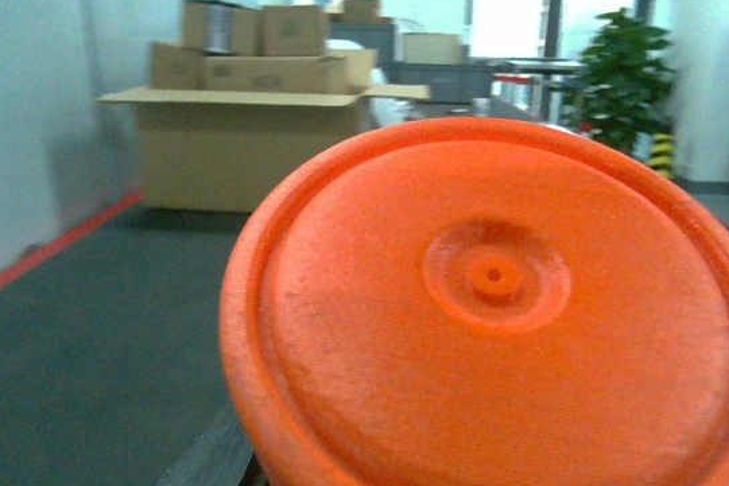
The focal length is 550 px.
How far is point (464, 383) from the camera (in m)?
0.064
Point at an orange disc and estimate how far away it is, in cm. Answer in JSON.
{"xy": [488, 327], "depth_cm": 6.7}
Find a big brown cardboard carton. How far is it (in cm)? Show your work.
Location: (293, 28)
Endpoints: (263, 30), (328, 30)
Size in pixels = 328 - 263 = 65 px
Actual size ~ 13.4 cm
Distance = focal length * actual size / size in pixels = 550 * 13.4 / 65 = 113.4 cm
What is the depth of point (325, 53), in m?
1.097
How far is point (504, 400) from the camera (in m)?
0.063
